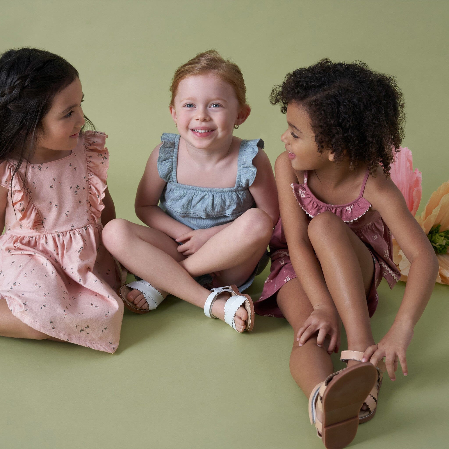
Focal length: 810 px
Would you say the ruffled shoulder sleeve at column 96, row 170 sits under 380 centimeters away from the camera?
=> yes
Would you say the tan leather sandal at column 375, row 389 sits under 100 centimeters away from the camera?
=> no
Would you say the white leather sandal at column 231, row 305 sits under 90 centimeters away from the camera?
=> no
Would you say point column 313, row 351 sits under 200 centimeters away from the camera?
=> yes
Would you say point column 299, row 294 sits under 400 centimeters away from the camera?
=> yes
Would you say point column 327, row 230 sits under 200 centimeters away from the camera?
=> yes
